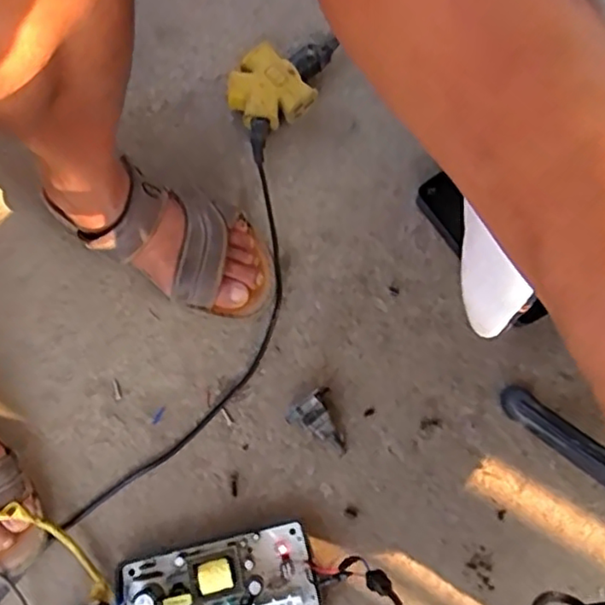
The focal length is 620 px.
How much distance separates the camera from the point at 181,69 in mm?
671

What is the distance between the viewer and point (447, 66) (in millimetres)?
196

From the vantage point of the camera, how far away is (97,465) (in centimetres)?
59.0

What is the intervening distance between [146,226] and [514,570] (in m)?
0.454

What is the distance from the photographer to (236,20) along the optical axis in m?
0.688

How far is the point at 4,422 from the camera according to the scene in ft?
1.930

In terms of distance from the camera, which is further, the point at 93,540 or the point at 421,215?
the point at 421,215

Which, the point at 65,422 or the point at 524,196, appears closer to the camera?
the point at 524,196

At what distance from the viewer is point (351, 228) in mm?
643

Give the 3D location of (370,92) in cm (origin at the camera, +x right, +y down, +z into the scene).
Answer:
(7.7, -23.8, 68.8)

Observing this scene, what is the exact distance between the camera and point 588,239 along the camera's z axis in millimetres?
154

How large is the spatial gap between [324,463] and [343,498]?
0.035 m

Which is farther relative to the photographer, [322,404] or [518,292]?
[322,404]

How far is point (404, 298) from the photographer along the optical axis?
0.629 m

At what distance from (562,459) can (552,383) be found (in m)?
0.070

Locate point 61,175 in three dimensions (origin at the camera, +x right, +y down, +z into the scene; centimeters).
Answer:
(-19.8, -10.4, 49.2)

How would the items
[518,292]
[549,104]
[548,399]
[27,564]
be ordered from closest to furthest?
[549,104], [518,292], [27,564], [548,399]

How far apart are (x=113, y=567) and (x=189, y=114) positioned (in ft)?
1.511

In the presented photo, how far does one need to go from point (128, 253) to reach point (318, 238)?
195mm

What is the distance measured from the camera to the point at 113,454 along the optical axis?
593 mm

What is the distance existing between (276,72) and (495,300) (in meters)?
0.369

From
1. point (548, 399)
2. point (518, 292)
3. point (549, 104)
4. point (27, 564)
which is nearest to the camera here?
point (549, 104)

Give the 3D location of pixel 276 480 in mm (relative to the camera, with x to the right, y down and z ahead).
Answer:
(-25, 166, 589)
